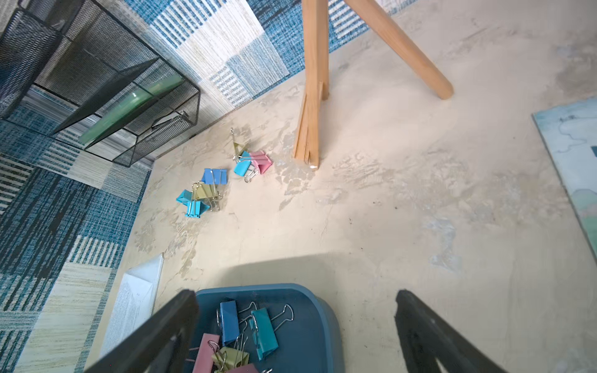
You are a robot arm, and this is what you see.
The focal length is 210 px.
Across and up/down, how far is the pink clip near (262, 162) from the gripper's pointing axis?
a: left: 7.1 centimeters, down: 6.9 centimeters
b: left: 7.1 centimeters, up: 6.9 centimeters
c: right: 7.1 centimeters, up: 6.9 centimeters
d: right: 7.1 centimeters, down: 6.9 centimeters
a

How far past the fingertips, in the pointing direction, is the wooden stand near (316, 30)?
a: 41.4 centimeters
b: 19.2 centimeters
b

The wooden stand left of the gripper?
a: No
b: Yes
a

